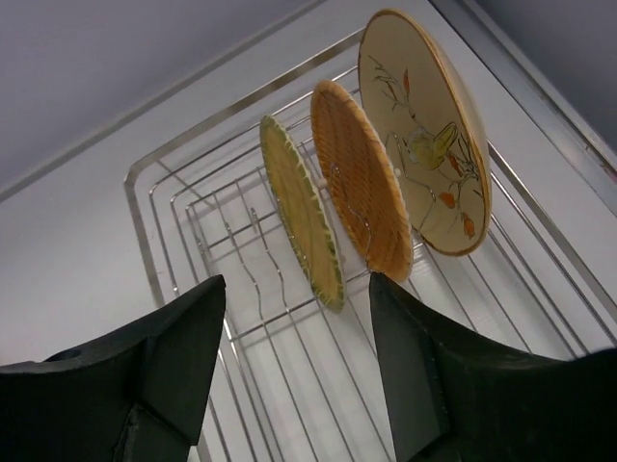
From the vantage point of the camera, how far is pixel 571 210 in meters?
0.37

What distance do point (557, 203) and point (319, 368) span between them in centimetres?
28.8

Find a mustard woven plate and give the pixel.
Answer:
[301,226]

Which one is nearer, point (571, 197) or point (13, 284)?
point (571, 197)

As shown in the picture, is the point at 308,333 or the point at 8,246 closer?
the point at 308,333

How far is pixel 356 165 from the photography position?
13.23 inches

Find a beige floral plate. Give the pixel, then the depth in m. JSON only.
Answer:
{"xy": [424, 135], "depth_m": 0.301}

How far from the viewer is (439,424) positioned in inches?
2.78

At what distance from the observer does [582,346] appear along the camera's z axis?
32.8 cm

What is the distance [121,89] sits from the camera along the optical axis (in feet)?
1.80

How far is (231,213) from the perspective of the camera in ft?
1.54

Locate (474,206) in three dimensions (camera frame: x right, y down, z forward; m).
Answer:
(0.114, -0.019, 0.262)

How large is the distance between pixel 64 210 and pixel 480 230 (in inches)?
22.16

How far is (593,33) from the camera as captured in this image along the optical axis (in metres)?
0.34

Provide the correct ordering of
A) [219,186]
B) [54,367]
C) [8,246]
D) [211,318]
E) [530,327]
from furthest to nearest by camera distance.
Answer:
[8,246]
[219,186]
[530,327]
[211,318]
[54,367]

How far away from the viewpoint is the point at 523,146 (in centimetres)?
40.0

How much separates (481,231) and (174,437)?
0.707ft

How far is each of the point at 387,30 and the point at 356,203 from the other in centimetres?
15.1

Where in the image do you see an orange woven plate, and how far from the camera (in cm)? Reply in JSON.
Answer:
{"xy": [362, 183], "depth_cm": 34.1}

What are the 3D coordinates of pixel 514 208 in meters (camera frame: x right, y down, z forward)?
(0.205, -0.026, 0.381)
